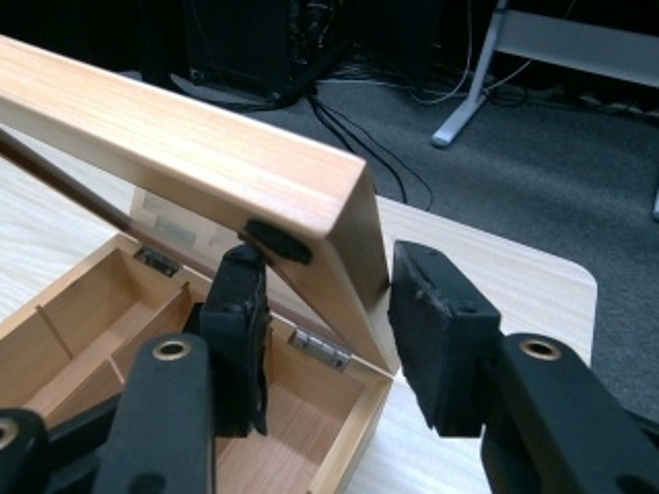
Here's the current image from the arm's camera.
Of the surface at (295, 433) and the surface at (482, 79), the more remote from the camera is the surface at (482, 79).
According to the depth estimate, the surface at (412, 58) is 184 centimetres from the camera.
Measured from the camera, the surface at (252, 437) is 30 centimetres away.
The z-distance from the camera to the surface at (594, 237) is 142 centimetres.
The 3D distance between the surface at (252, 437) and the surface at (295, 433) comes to 3 centimetres.
